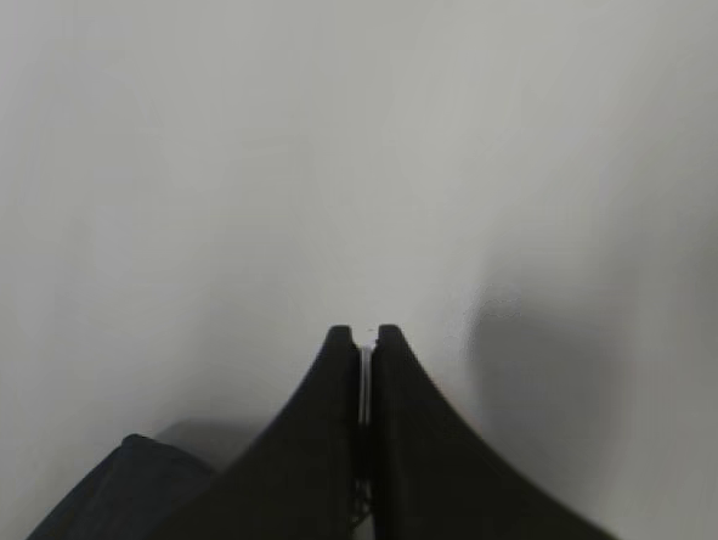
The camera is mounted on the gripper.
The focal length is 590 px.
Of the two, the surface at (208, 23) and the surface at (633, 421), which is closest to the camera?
the surface at (633, 421)
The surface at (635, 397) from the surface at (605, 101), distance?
0.087 meters
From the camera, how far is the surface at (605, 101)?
0.179 meters
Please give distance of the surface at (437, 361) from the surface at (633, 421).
0.057 meters
